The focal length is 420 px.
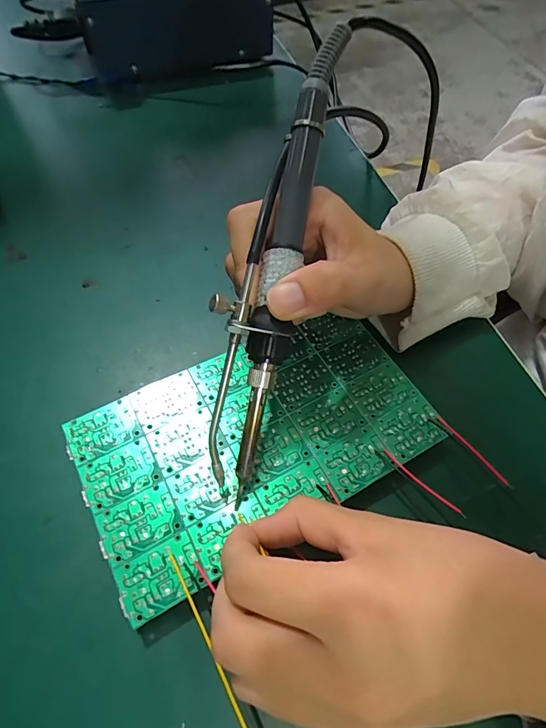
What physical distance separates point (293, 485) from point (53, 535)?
11.8cm

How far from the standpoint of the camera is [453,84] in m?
1.67

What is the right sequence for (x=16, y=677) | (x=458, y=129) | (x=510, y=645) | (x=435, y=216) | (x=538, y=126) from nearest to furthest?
(x=510, y=645)
(x=16, y=677)
(x=435, y=216)
(x=538, y=126)
(x=458, y=129)

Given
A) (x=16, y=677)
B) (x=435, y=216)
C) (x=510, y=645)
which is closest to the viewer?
(x=510, y=645)

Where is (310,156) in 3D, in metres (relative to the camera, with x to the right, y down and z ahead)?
(0.017, -0.091, 0.185)

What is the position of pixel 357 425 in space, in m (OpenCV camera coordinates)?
(0.045, 0.033, 0.222)

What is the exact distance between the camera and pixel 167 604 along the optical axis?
7.00 inches

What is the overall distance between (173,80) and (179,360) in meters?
0.30

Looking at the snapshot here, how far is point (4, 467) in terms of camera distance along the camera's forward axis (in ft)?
0.72

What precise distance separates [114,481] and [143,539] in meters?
0.03

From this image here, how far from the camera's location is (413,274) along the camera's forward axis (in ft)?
0.73

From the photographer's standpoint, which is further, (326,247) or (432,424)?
(432,424)

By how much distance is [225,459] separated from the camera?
21.0 centimetres

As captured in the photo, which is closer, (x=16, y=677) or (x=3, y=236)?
(x=16, y=677)

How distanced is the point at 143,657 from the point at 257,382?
12.7 centimetres

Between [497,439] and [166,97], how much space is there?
41.0cm

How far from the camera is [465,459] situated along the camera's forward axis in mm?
227

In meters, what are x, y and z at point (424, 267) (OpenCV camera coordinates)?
(0.082, -0.052, 0.228)

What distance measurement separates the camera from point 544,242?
0.26 m

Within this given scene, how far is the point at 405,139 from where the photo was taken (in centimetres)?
159.6

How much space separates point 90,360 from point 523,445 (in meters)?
0.26

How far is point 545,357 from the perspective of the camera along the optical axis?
0.968 ft

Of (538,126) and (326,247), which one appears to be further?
(538,126)
